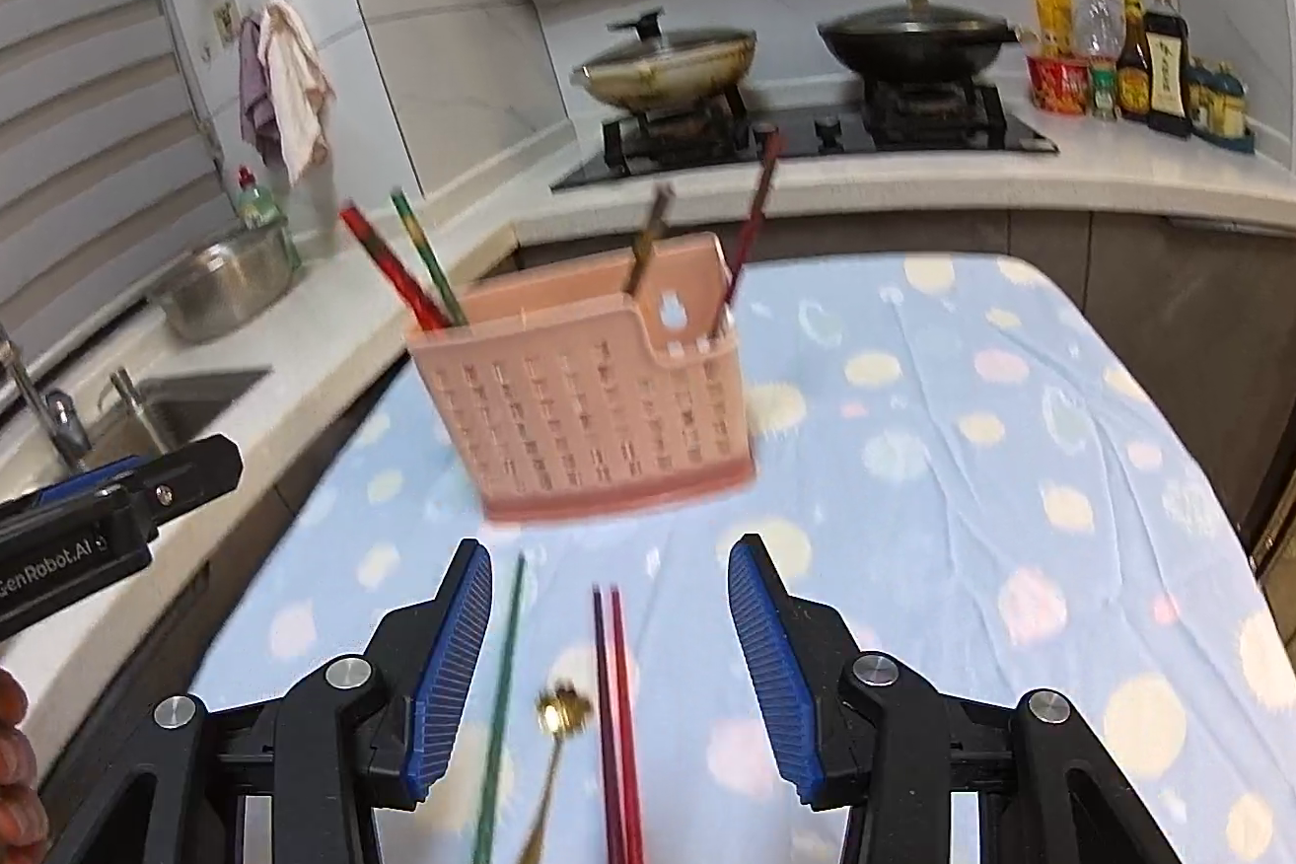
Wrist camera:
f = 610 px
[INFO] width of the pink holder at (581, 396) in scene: 18 cm.
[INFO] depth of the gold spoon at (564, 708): 27 cm.
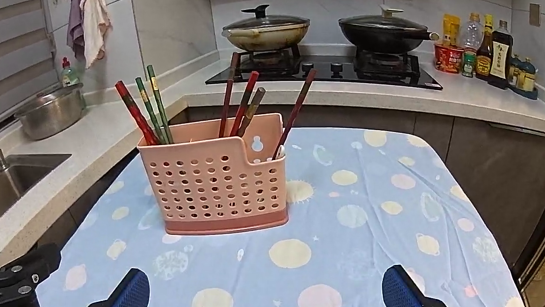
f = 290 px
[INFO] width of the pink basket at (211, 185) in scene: 18 cm.
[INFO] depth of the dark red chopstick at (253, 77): 29 cm.
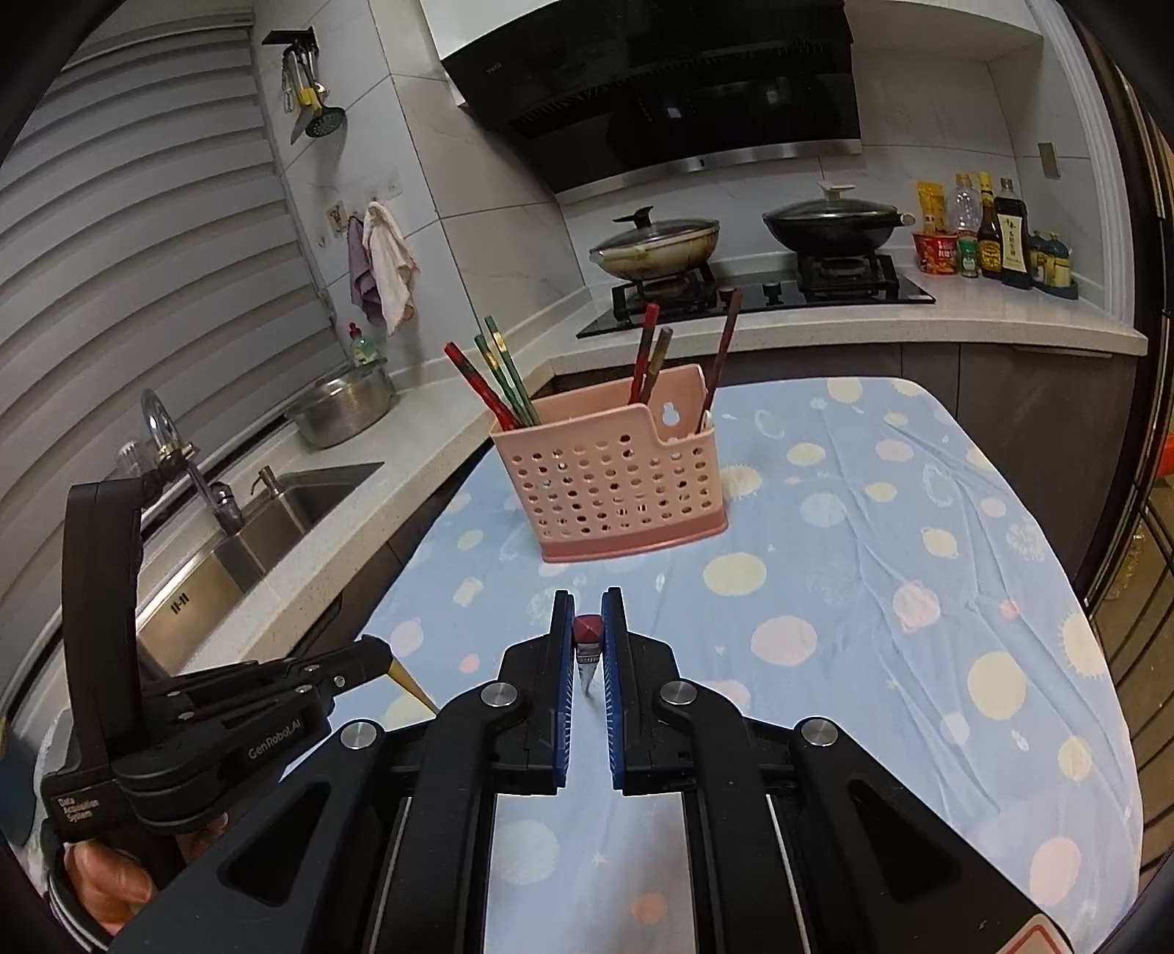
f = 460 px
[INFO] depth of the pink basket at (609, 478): 39 cm.
